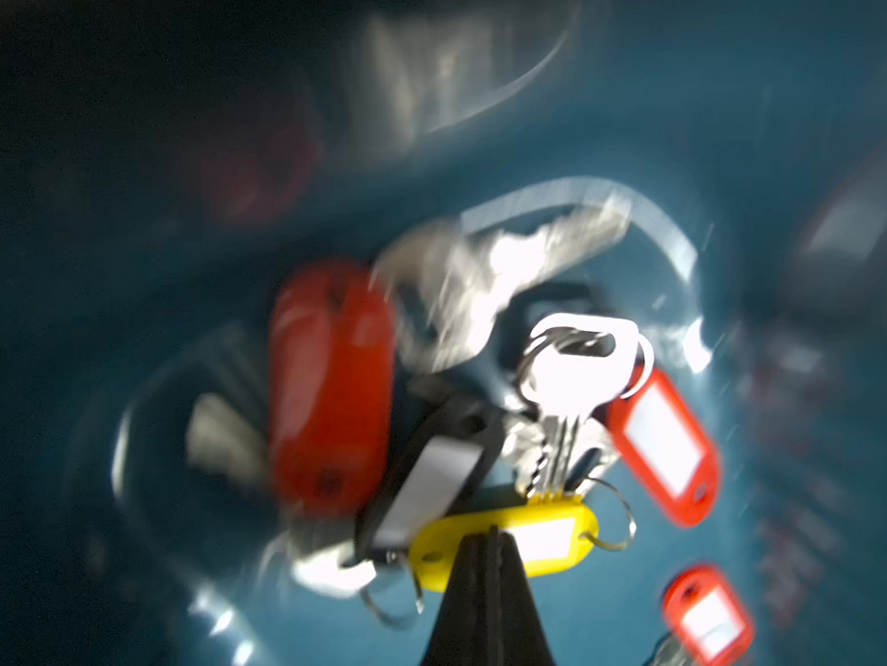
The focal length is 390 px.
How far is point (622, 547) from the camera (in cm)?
11.0
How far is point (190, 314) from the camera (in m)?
0.069
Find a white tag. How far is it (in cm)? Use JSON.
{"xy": [440, 472], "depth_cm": 8.2}
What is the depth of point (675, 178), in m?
0.078
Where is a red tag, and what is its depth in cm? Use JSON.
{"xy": [663, 443], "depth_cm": 9.7}
